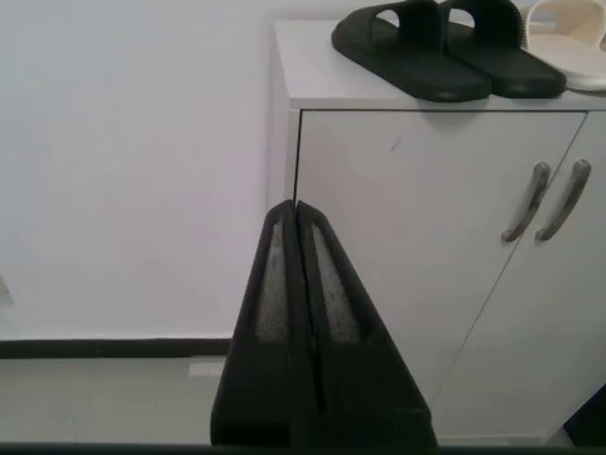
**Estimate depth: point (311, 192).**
About 34.9 centimetres

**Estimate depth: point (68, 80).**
About 51.5 centimetres

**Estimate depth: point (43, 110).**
About 53.3 centimetres

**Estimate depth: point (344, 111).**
About 30.9 centimetres

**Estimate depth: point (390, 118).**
About 31.9 centimetres

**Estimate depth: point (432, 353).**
About 54.4 centimetres

